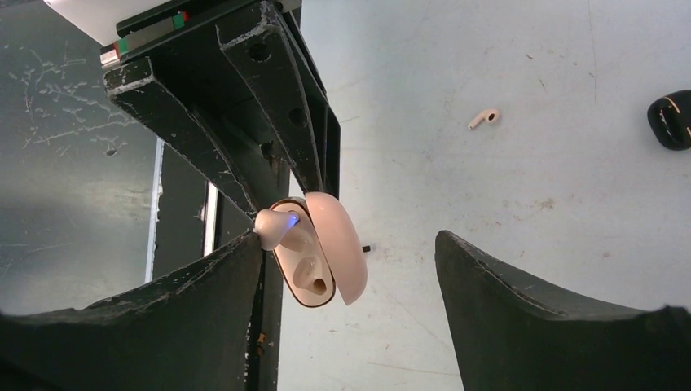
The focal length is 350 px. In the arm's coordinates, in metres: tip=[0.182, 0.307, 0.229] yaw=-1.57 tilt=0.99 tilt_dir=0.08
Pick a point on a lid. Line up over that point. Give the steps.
Lid: pixel (345, 257)
Where the gripper would land: (346, 238)
Offset right in the picture ≈ 0.000 m
Offset up in the picture ≈ -0.008 m
Picture right, in the arm's axes = (cos(yaw), sin(yaw)) = (cos(-1.57), sin(-1.57)) = (0.001, -1.000)
Picture up, in the arm's axes = (-sin(yaw), cos(yaw)) = (1.000, 0.001)
Move = offset right × picture right + offset up × picture up = 0.000 × (0.001, -1.000) + (-0.008) × (1.000, 0.001) = (-0.008, 0.000) m
New position = tip + move = (0.182, 0.307) + (-0.008, 0.000) = (0.174, 0.307) m
Length of the move = √((-0.008)² + 0.000²) = 0.008 m
Lined up before moving (within 0.02 m)? 0.008 < 0.02, so yes
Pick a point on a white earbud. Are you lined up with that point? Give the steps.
White earbud: pixel (484, 118)
Where the gripper would land: (346, 238)
Offset right in the picture ≈ 0.113 m
Offset up in the picture ≈ 0.117 m
Picture right, in the arm's axes = (cos(yaw), sin(yaw)) = (cos(-1.57), sin(-1.57)) = (0.001, -1.000)
Picture up, in the arm's axes = (-sin(yaw), cos(yaw)) = (1.000, 0.001)
Move = offset right × picture right + offset up × picture up = 0.113 × (0.001, -1.000) + 0.117 × (1.000, 0.001) = (0.117, -0.113) m
New position = tip + move = (0.182, 0.307) + (0.117, -0.113) = (0.299, 0.194) m
Length of the move = √(0.117² + (-0.113)²) = 0.163 m
Lined up (within 0.02 m)? 0.163 ≥ 0.02, so no
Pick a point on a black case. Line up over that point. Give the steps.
Black case: pixel (672, 121)
Where the gripper would land: (346, 238)
Offset right in the picture ≈ 0.275 m
Offset up in the picture ≈ 0.100 m
Picture right, in the arm's axes = (cos(yaw), sin(yaw)) = (cos(-1.57), sin(-1.57)) = (0.001, -1.000)
Picture up, in the arm's axes = (-sin(yaw), cos(yaw)) = (1.000, 0.001)
Move = offset right × picture right + offset up × picture up = 0.275 × (0.001, -1.000) + 0.100 × (1.000, 0.001) = (0.100, -0.275) m
New position = tip + move = (0.182, 0.307) + (0.100, -0.275) = (0.282, 0.032) m
Length of the move = √(0.100² + (-0.275)²) = 0.293 m
Lined up before moving (within 0.02 m)? 0.293 ≥ 0.02, so no
